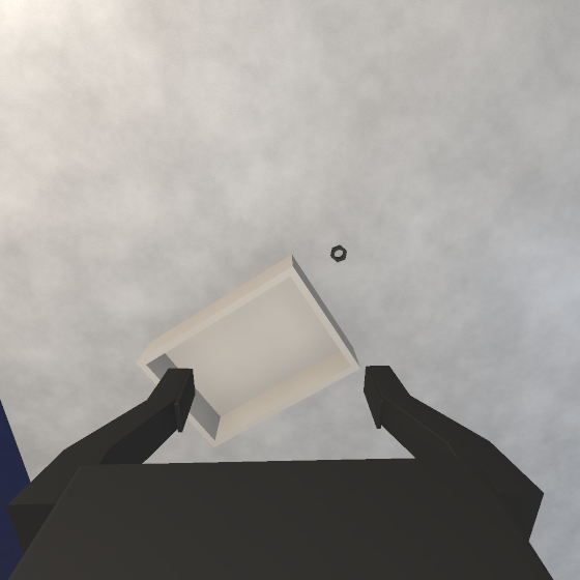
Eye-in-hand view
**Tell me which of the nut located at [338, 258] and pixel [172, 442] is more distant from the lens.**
pixel [172, 442]

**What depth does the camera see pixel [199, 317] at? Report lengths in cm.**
34 centimetres

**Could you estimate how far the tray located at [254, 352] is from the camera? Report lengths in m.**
0.37 metres

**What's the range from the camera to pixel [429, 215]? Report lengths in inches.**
13 inches

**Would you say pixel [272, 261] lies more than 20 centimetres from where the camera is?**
yes

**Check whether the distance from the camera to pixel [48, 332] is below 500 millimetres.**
yes

